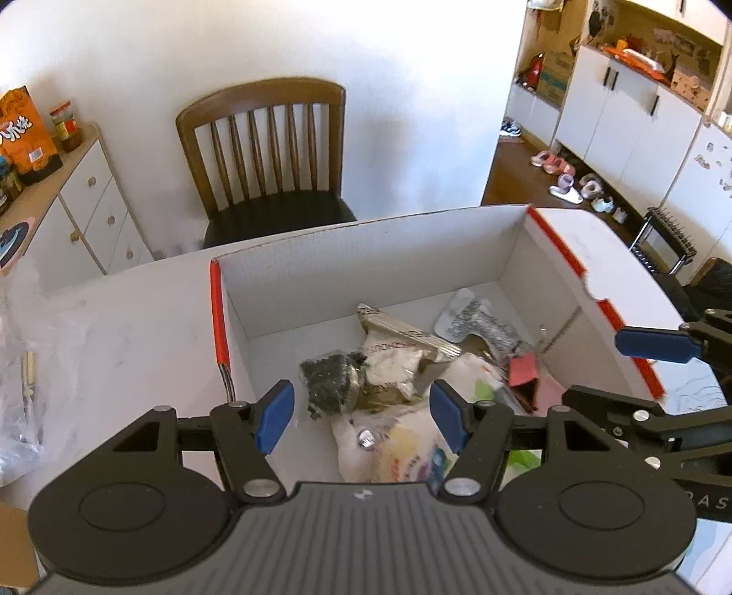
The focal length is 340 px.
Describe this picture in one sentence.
A black gripper is held over an open white box of assorted bagged and wrapped items on a white table, with a chair and cabinets in the room behind.
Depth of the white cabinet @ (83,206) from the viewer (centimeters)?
57.9 centimetres from the camera.
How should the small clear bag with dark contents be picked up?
Pinch a loose fold of the plastic gently and lift it slowly so the bag doesn't tear.
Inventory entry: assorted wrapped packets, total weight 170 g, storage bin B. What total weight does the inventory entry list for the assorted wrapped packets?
The listed total weight is 170 g.
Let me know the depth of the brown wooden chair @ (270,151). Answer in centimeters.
Around 89.7 centimetres.
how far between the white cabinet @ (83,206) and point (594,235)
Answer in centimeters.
About 103.4 centimetres apart.
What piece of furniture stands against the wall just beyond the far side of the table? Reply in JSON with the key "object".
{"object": "wooden chair"}
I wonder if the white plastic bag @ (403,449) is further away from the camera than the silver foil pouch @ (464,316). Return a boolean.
false
